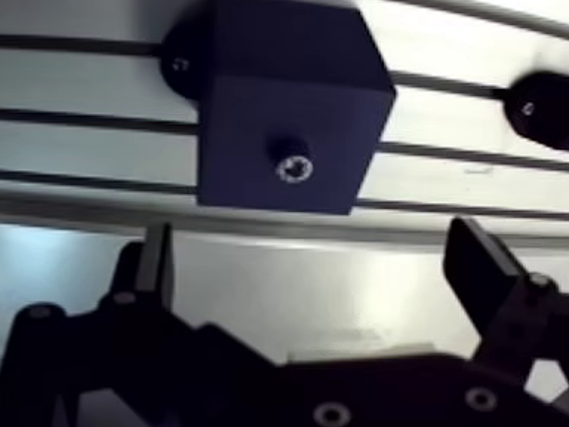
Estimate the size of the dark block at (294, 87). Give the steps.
Physical size ≈ 9.8 cm
Opposite edges: (286, 209), (300, 2)
Size in the image = sqrt((300 - 286)^2 + (209 - 2)^2) = 207 px
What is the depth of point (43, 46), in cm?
28.3
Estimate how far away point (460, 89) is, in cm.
30.5
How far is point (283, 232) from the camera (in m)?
0.376
